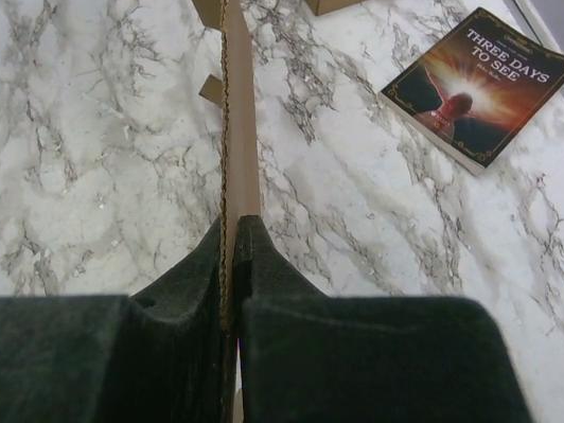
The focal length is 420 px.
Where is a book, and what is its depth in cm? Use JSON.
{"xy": [478, 86], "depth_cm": 49.6}
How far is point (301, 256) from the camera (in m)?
0.420
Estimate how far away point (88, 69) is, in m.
0.511
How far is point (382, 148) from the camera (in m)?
0.472
